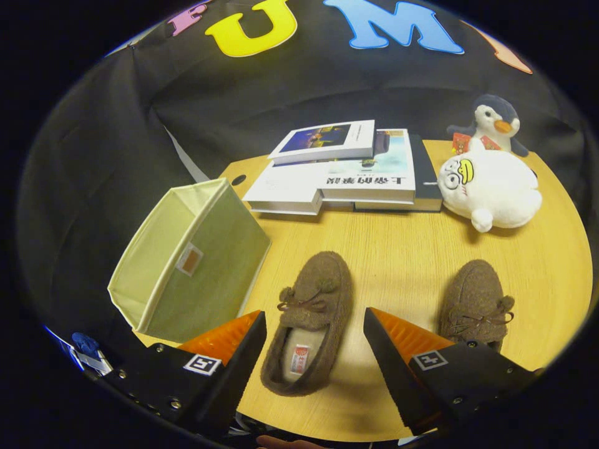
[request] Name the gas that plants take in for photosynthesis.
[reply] Carbon dioxide
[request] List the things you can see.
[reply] Brown shoes, books, fabric storage bin, penguin plush, white plush, table, colourful letters
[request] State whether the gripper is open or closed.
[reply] The gripper is open.
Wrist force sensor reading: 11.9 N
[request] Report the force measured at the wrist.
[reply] The wrist force sensor reads 11.9 N.
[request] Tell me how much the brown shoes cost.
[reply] I can't tell the price of the shoes from a photo.
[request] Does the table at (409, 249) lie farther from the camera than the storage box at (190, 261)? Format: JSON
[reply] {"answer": true}
